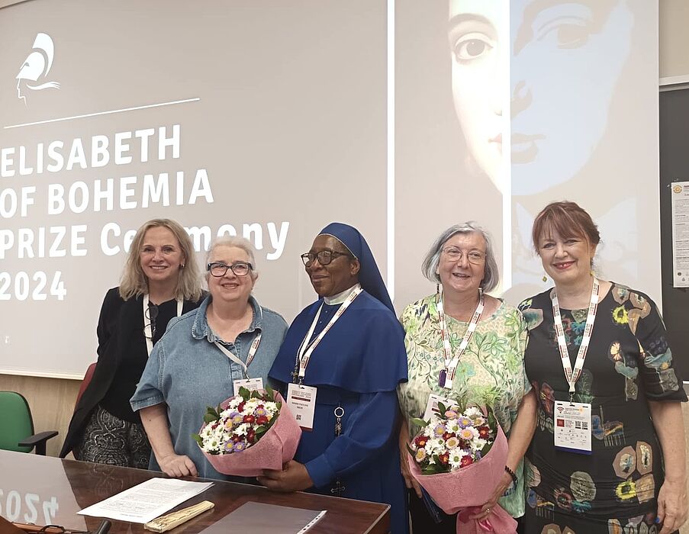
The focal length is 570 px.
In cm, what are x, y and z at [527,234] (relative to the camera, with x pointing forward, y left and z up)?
(284, -92, 16)

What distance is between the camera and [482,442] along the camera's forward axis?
1.78 metres

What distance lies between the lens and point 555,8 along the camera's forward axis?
2.83 m

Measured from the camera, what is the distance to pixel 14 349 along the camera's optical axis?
4.27m

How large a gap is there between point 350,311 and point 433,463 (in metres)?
0.72

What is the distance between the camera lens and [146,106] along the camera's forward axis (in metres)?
3.91

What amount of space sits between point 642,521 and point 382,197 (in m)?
1.91

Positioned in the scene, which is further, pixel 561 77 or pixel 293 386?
pixel 561 77

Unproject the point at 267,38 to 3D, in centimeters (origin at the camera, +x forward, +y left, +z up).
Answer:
(351, 48, 142)

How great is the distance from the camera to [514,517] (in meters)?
2.20

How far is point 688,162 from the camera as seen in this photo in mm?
2576

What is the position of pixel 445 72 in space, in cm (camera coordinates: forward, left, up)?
(303, -54, 104)

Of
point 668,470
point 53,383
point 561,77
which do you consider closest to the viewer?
point 668,470

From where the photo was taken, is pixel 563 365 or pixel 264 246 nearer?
pixel 563 365

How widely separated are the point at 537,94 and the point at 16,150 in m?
3.86

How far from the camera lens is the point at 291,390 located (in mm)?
2268

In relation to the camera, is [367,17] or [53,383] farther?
[53,383]

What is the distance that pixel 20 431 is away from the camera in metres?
3.66

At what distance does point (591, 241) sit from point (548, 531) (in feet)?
3.73

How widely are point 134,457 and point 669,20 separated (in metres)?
3.28

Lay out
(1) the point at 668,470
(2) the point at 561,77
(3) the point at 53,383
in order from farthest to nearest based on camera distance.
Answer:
(3) the point at 53,383
(2) the point at 561,77
(1) the point at 668,470

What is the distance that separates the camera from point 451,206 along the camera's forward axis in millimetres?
2994

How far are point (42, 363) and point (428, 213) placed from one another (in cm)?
302
